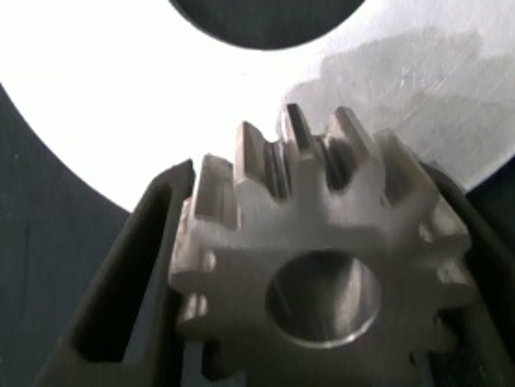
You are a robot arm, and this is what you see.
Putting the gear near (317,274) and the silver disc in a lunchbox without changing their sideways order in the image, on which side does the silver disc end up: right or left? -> right
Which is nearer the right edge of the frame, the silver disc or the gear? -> the silver disc
